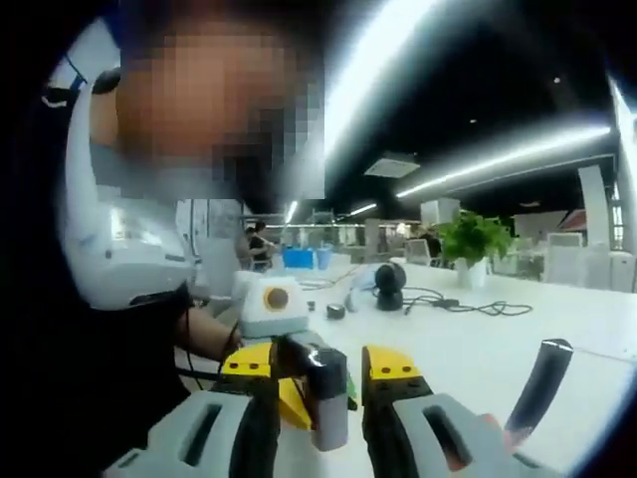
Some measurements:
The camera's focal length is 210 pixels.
From the camera's viewpoint, is the plant at <473, 239> closer in than the spot at pixel <479, 340>? (Y/N)
=> N
what is distance of the spot at pixel <480, 132> to the camera
=> 2.28 m
What's the camera's distance to the spot at pixel <448, 152>?
=> 3.12 m
How far off is the spot at pixel <491, 252> from the plant at <473, 239>?
=> 0.09 m
dist the spot at pixel <448, 152> to the spot at pixel <480, 132>?
=> 0.86 m
How far is the spot at pixel <255, 359> from me, looking through this camera?
=> 0.08 m
does the spot at pixel <373, 142> exceed 1.9 m in distance from the camera
(Y/N)
=> Y
